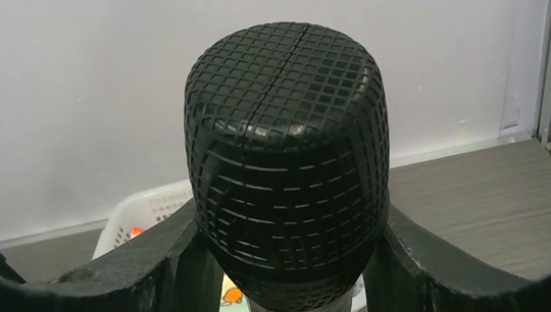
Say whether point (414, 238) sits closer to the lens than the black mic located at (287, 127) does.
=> no
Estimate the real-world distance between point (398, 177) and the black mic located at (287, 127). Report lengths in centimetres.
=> approximately 65.2 cm
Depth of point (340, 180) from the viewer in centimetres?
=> approximately 8.2 cm
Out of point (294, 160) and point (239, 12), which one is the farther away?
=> point (239, 12)
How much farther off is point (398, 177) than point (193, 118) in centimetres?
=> approximately 61.3 cm
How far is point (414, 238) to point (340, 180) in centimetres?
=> approximately 2.6 cm
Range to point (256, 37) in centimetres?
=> approximately 9.3 cm
